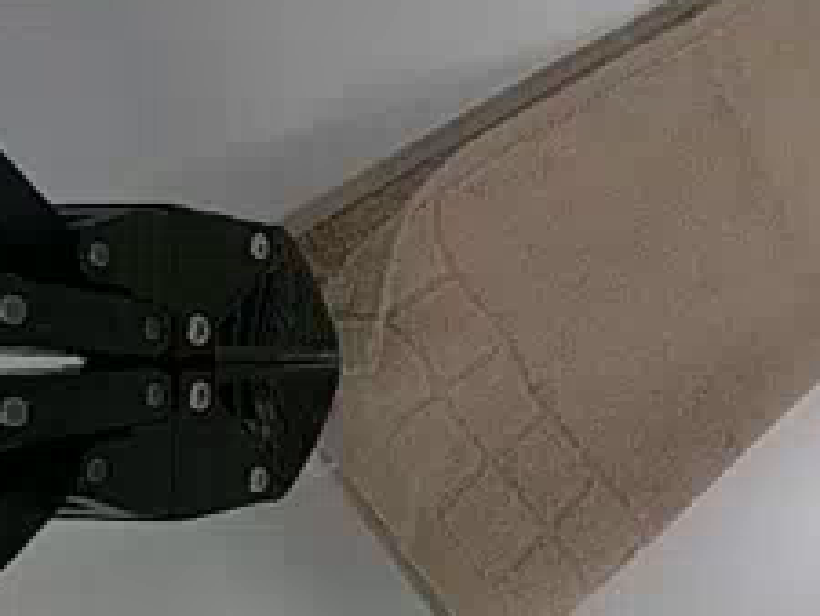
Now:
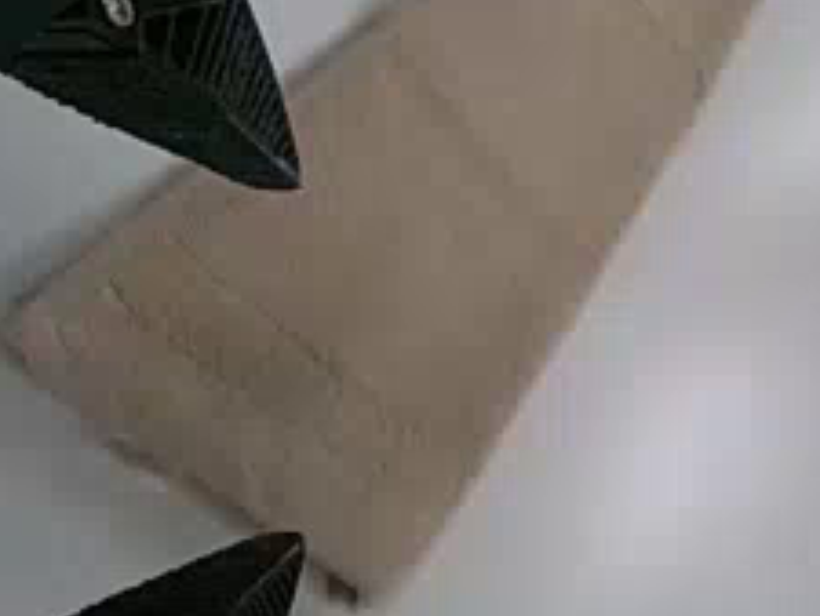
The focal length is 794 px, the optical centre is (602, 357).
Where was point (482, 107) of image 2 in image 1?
[777, 131]
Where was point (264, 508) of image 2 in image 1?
[416, 530]
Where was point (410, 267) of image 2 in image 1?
[642, 301]
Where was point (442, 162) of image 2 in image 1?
[713, 187]
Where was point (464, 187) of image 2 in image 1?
[729, 220]
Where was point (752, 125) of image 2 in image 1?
out of view
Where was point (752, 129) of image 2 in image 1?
out of view
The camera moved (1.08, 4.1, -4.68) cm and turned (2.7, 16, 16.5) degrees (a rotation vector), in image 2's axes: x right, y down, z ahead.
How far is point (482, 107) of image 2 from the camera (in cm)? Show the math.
Match in image 1: (777, 131)
Lens distortion: small
With the camera's turn undone = (777, 131) rotated by (-2.7, -16, -16.5) degrees = (491, 165)
Disparity in y = 165 - 107 = 58 px
Pixels from centre = 165 - 357 = -192 px
Depth = (focal length * move down - pixels from centre * move ahead) / disparity = (794 * 4.1 - (-192) * (-4.68)) / 58 = (3255.4 - 898.56) / 58 = 2356.84 / 58 = 40.6 cm
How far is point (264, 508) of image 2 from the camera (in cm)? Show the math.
Match in image 1: (416, 530)
Lens distortion: small
With the camera's turn undone = (416, 530) rotated by (-2.7, -16, -16.5) degrees = (231, 675)
Disparity in y = 675 - 508 = 167 px
Pixels from centre = 675 - 357 = 318 px
Depth = (focal length * move down - pixels from centre * move ahead) / disparity = (794 * 4.1 - 318 * (-4.68)) / 167 = (3255.4 - (-1488.24)) / 167 = 4743.64 / 167 = 28.4 cm
